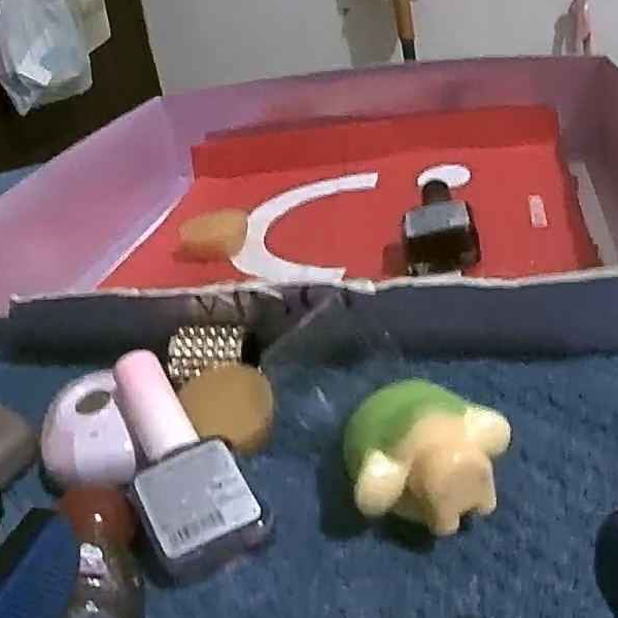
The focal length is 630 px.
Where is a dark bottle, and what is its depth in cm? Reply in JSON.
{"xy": [442, 232], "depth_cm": 27.6}
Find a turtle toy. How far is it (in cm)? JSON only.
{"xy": [422, 456], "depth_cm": 16.1}
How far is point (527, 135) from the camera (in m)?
0.382
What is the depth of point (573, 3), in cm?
117.1
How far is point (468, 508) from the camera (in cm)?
15.9
